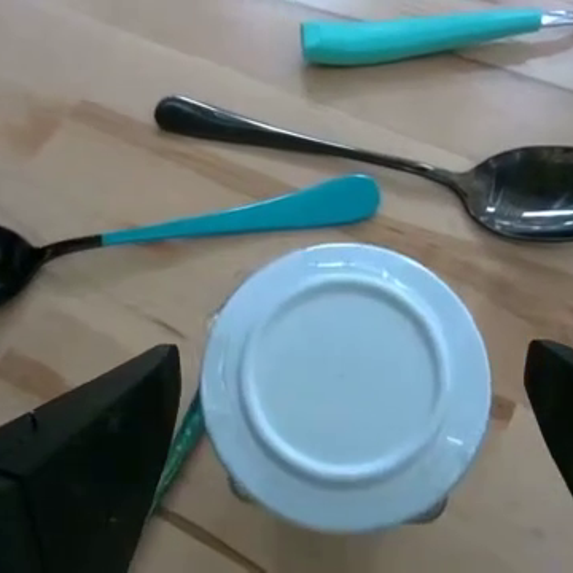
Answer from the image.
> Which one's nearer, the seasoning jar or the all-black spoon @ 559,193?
The seasoning jar is in front.
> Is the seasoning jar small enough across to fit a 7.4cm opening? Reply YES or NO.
YES
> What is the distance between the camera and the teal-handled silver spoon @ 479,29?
The teal-handled silver spoon @ 479,29 sits about 23.2cm away.
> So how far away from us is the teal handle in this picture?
Close to 21.0cm.
